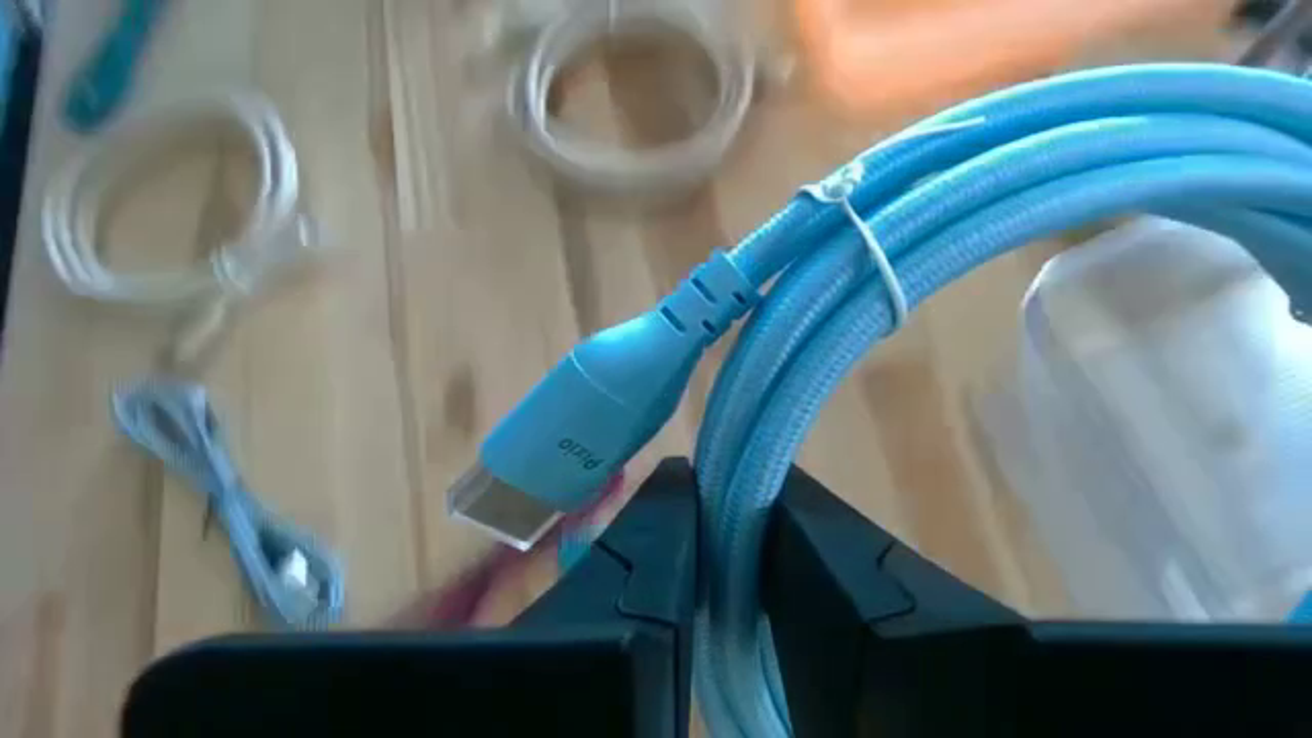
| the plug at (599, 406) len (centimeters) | 5.8 |
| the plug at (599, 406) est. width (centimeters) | 1.8 |
